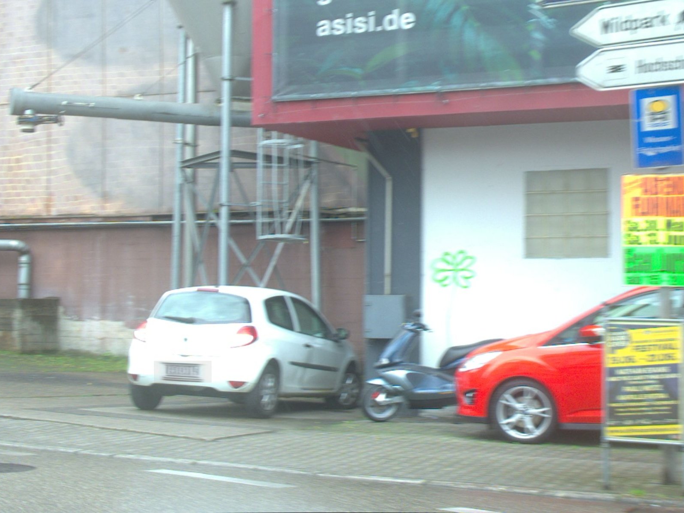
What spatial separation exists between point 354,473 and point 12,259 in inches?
709

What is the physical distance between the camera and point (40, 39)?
1126 inches

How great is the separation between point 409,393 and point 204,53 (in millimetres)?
11067

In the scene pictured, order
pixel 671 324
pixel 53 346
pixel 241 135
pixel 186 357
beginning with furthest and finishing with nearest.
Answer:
pixel 53 346, pixel 241 135, pixel 186 357, pixel 671 324

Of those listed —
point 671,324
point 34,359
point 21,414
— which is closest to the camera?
point 671,324

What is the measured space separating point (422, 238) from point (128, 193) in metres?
11.9

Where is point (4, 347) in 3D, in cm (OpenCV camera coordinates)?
(-621, 167, 2691)

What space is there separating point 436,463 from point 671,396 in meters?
2.46

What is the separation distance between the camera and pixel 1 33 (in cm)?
2898

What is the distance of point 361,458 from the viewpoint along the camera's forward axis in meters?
12.9

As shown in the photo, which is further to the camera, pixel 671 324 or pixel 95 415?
pixel 95 415

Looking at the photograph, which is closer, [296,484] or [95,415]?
[296,484]

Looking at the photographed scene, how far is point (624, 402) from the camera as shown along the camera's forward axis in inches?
434

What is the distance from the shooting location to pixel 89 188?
2810 centimetres

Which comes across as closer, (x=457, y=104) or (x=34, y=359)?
(x=457, y=104)

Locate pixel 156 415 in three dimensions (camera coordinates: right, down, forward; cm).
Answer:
(-206, 175, 1620)

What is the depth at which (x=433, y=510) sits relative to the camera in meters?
9.78

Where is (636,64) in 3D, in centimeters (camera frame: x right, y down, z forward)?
(229, -149, 1141)

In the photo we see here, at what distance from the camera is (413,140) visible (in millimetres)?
16945

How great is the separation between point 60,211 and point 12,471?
17.2 meters

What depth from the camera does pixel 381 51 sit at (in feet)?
52.7

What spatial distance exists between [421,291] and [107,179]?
12.4m

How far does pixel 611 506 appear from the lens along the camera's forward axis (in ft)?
34.5
